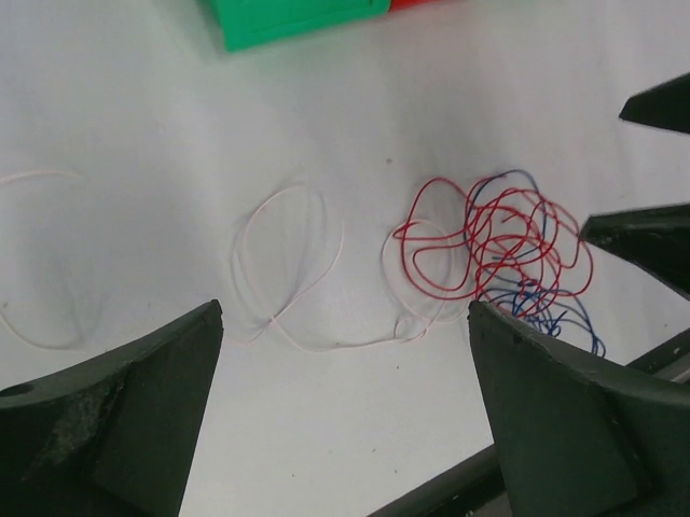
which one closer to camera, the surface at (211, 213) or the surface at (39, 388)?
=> The surface at (39, 388).
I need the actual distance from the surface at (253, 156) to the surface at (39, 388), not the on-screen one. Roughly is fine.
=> 9 inches.
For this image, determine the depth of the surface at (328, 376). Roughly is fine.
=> 11 inches.
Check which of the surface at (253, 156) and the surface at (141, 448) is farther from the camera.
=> The surface at (253, 156).
